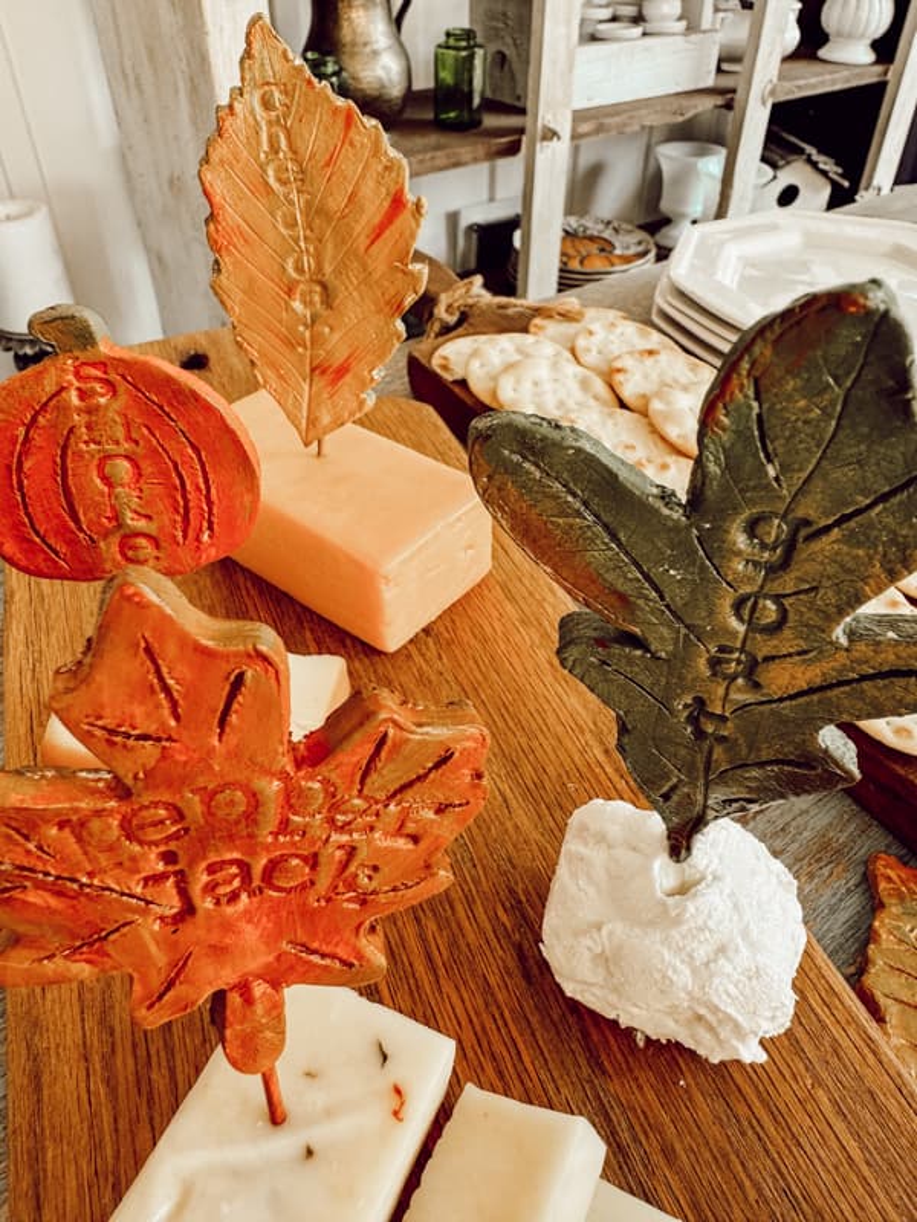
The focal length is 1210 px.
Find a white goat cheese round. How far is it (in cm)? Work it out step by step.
Location: (676, 931)
Edge pixels: (563, 854), (792, 1010)
Size in pixels = √((792 − 563)² + (1010 − 854)²) = 277 px
Actual size ≈ 5.8 cm
Depth = focal length × actual size ÷ size in pixels = 1210 × 5.8 ÷ 277 = 25.3 cm
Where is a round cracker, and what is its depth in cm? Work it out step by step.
Location: (552, 388)
Edge pixels: (497, 381), (616, 397)
Size in pixels = √((616 − 497)² + (397 − 381)²) = 120 px
Actual size ≈ 4.1 cm
Depth = focal length × actual size ÷ size in pixels = 1210 × 4.1 ÷ 120 = 41.3 cm
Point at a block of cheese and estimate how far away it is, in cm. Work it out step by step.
Location: (304, 709)
Edge pixels: (38, 755), (347, 682)
Size in pixels = √((347 − 38)² + (755 − 682)²) = 318 px
Actual size ≈ 7.9 cm
Depth = focal length × actual size ÷ size in pixels = 1210 × 7.9 ÷ 318 = 30.1 cm
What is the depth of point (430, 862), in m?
0.217
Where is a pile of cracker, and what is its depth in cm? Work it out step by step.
Location: (593, 384)
Edge pixels: (440, 344), (697, 417)
Size in pixels = √((697 − 440)² + (417 − 344)²) = 267 px
Actual size ≈ 9.3 cm
Depth = focal length × actual size ÷ size in pixels = 1210 × 9.3 ÷ 267 = 42.1 cm
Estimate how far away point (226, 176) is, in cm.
29.6
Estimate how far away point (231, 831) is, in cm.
20.1
